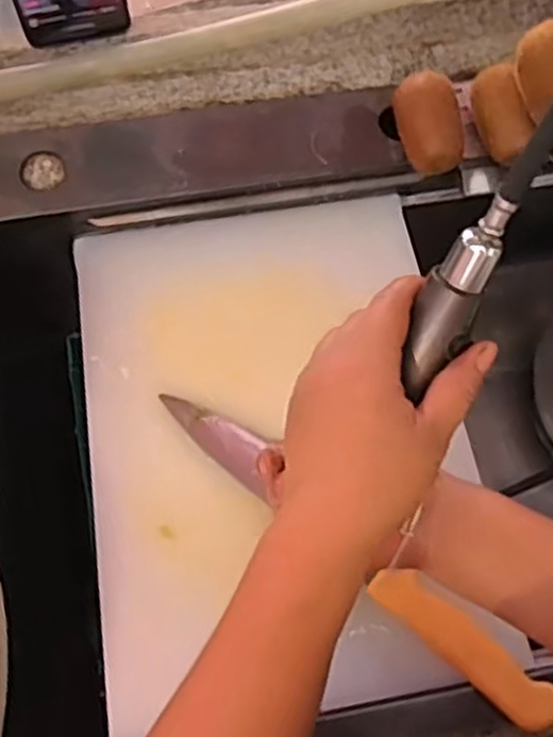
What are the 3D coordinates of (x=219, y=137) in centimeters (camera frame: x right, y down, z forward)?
(-4.5, -18.1, 59.7)

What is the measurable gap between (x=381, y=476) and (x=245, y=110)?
370 millimetres

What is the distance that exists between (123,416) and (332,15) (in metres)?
0.31

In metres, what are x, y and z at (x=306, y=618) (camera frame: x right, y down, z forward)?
(0.012, 0.101, 0.330)

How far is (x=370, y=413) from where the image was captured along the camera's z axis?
0.34 m

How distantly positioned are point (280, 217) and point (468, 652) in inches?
13.04

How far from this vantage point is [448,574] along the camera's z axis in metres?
0.43

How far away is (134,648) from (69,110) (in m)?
0.40

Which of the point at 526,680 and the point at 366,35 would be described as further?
the point at 366,35

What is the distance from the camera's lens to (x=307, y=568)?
1.081 feet

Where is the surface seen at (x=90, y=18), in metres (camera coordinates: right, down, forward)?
(-0.134, -0.253, 0.543)

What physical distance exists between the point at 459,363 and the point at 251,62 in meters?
0.37

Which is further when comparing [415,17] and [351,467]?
[415,17]

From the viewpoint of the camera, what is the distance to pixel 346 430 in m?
0.34

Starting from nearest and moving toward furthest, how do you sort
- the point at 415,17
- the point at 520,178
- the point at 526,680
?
1. the point at 520,178
2. the point at 526,680
3. the point at 415,17

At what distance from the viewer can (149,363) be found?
1.874 feet

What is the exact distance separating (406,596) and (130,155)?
37.4 cm

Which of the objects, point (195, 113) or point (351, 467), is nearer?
point (351, 467)

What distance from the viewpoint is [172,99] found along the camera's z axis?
0.61 meters

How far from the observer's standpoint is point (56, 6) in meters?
0.53

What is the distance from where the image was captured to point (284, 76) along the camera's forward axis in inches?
24.22

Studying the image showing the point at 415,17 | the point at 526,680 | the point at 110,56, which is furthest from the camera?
the point at 415,17

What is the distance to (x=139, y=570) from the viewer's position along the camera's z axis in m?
0.53
